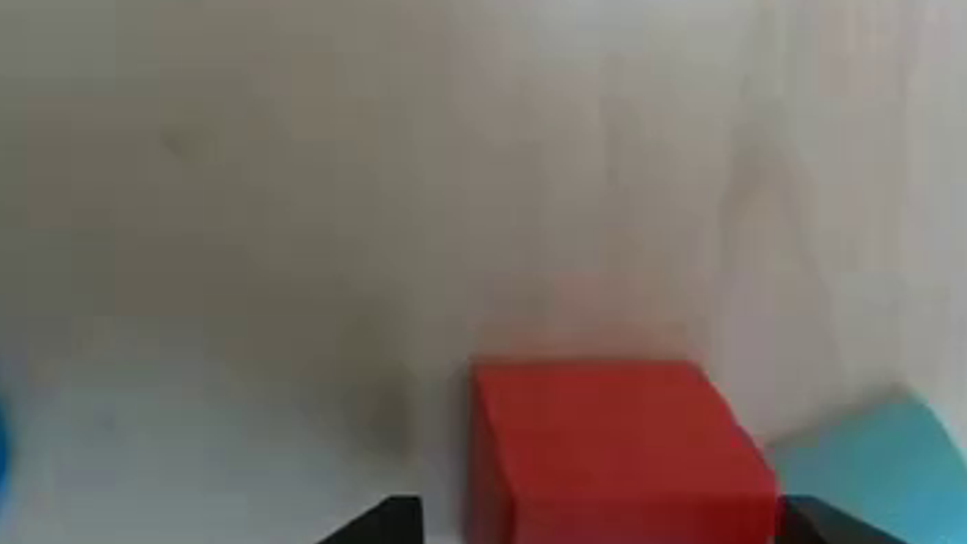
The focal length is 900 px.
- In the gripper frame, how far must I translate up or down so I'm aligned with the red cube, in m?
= 0.009 up
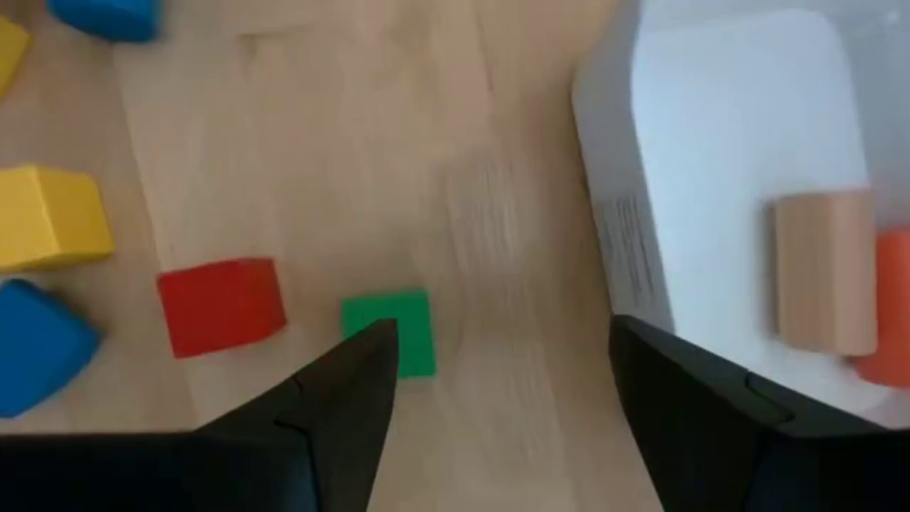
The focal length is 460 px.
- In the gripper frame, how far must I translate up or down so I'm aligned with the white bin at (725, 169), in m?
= 0.023 up
